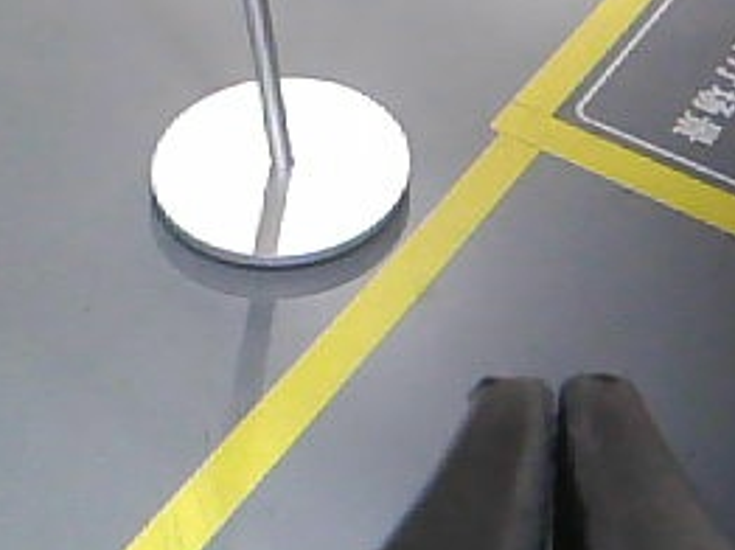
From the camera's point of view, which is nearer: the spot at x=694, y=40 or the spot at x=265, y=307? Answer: The spot at x=265, y=307 sits closer.
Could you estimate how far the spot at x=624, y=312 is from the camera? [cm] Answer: I'd estimate 139 centimeters.
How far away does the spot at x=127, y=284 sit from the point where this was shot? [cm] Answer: It's 145 centimeters away.
